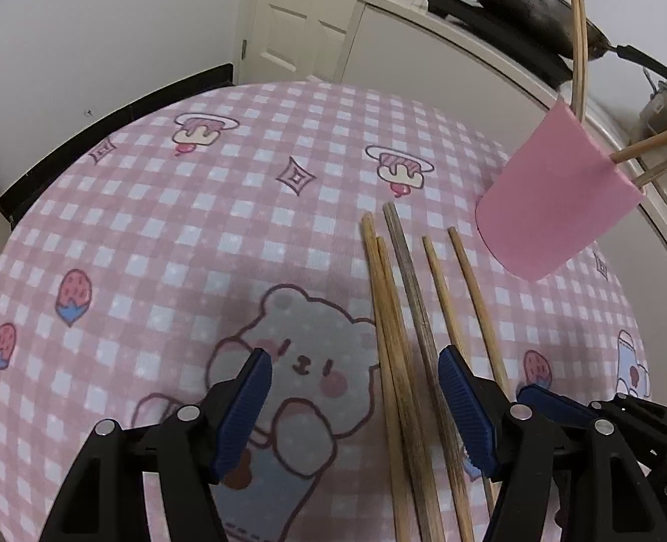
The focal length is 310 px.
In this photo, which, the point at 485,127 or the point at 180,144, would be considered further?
the point at 485,127

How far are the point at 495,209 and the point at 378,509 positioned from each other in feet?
0.632

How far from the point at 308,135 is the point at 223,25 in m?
1.496

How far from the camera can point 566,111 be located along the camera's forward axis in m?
0.118

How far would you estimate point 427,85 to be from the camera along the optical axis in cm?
39.4

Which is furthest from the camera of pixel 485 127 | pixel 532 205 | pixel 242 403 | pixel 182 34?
pixel 182 34

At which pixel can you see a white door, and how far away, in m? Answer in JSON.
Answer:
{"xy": [298, 18], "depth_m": 0.937}

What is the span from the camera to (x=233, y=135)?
201mm

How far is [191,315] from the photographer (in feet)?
0.447

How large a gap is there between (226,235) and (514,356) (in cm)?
18.2

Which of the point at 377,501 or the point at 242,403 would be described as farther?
the point at 377,501

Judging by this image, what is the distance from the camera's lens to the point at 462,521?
0.350 ft

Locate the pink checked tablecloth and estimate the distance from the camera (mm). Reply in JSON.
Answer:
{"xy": [152, 224], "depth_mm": 154}

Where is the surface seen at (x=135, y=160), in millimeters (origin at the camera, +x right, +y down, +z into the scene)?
(-138, -75, 173)

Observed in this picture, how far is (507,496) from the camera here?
4.3 centimetres

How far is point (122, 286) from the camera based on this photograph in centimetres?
13.3

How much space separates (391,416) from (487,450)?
72mm

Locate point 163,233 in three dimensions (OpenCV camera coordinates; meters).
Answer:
(-0.094, -0.020, 0.153)

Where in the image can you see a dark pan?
(518, 8)

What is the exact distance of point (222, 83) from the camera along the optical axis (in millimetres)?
1385
